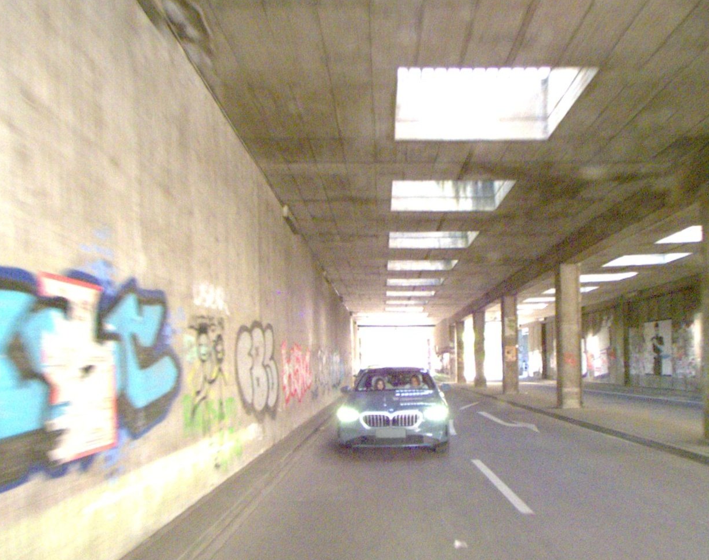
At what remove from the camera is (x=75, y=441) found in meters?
3.57

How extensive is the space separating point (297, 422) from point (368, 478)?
5.30m

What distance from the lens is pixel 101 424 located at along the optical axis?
3.88m

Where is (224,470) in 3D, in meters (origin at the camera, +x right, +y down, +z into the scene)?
(-1.68, 2.46, 6.58)

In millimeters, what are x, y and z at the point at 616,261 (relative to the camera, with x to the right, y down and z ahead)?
(8838, -571, 17776)

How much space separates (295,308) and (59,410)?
9.50 meters

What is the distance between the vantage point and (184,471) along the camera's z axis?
209 inches

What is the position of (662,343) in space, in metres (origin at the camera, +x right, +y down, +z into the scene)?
(14.92, 3.09, 24.78)

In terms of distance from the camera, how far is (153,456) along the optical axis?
15.2 ft

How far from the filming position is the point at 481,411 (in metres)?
16.1

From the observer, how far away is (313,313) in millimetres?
16170

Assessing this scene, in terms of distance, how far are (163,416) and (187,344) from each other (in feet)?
3.04

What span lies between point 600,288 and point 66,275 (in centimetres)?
2533

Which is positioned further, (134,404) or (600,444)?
(600,444)

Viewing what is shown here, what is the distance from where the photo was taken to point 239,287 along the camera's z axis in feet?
26.3

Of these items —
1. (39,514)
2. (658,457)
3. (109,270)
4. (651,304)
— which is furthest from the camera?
(651,304)

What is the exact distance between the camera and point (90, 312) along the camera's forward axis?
391 centimetres

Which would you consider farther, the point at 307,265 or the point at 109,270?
the point at 307,265

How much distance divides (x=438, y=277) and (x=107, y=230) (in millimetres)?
17186

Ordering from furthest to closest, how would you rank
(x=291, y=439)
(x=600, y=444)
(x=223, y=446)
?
(x=291, y=439) > (x=600, y=444) > (x=223, y=446)

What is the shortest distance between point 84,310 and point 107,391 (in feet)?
2.08

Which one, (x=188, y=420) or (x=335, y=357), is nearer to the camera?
(x=188, y=420)

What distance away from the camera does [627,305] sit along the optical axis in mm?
28378
